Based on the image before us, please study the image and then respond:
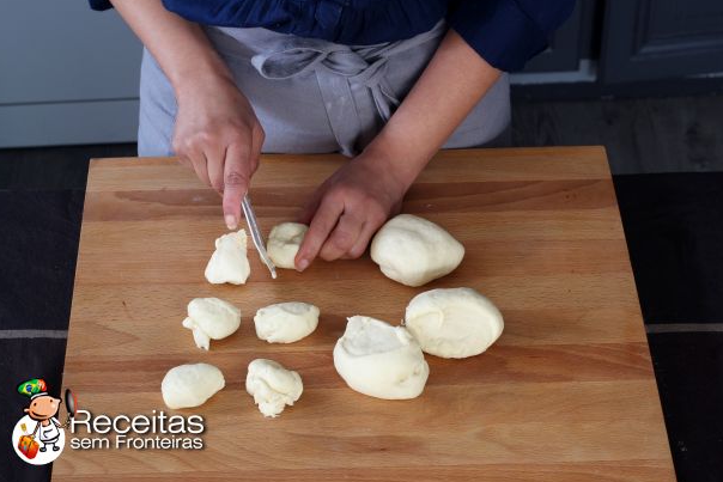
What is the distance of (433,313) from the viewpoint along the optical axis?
36.7 inches

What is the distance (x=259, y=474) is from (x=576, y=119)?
1610mm

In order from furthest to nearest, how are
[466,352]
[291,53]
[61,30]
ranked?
[61,30] → [291,53] → [466,352]

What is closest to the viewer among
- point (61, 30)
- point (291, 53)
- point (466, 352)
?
point (466, 352)

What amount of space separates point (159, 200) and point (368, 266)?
259 mm

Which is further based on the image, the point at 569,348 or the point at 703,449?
the point at 703,449

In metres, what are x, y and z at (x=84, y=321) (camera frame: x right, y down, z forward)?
(-0.28, 0.08, 0.97)

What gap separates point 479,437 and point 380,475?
0.32ft

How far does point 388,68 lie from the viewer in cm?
115

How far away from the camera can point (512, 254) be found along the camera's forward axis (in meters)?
1.03

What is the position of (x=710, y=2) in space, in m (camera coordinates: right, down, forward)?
(0.75, -0.51, 2.05)

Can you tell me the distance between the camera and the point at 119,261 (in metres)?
1.03

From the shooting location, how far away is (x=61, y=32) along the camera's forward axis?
1.98 m

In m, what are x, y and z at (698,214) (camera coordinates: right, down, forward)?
(0.49, -0.04, 1.37)

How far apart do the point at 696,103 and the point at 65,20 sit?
1444 mm

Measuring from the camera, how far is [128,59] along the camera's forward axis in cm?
203

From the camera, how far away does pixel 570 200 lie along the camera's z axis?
3.56ft

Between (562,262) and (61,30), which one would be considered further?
(61,30)

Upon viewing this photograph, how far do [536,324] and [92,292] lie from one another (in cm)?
46

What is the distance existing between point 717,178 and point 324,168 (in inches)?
25.1

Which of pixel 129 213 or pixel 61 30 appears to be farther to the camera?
pixel 61 30

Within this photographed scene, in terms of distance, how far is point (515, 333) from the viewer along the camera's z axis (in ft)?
3.12

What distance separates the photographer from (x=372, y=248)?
3.34ft
